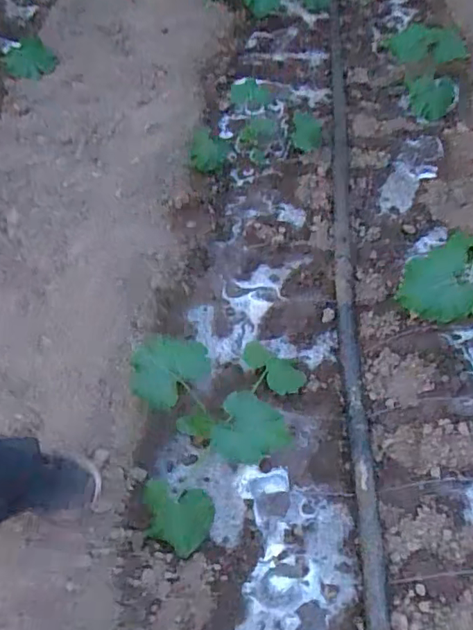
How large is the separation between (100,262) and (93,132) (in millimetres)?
535

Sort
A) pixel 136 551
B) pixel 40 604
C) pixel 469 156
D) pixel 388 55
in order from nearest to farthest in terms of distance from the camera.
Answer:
pixel 40 604 → pixel 136 551 → pixel 469 156 → pixel 388 55

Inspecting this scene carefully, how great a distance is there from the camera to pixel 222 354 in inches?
46.85

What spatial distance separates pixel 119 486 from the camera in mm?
990

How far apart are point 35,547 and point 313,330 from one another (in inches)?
28.05

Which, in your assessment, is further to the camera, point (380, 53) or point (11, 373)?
point (380, 53)

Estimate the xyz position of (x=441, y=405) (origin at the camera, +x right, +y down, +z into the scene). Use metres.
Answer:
(0.439, 0.193, 1.095)

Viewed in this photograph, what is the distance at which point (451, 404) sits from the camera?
1.09m

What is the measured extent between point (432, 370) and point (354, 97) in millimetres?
1016

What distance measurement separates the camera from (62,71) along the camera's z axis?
196.5cm

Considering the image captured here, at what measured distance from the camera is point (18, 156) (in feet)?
4.98

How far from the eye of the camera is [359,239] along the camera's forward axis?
1373 millimetres

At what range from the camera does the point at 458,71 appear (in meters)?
1.72

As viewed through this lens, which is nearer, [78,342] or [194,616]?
[194,616]

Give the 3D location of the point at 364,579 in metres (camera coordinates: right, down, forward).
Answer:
(0.228, 0.472, 0.907)

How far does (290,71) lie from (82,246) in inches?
41.01

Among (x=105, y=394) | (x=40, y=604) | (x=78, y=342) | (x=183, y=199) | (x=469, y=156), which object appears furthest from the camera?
(x=469, y=156)

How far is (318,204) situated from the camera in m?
1.46

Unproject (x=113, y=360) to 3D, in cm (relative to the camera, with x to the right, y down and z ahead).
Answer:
(-26.3, 9.7, 112.9)

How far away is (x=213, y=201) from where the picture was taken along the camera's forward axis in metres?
1.49

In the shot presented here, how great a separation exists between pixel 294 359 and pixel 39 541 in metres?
0.61

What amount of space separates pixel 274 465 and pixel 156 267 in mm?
561
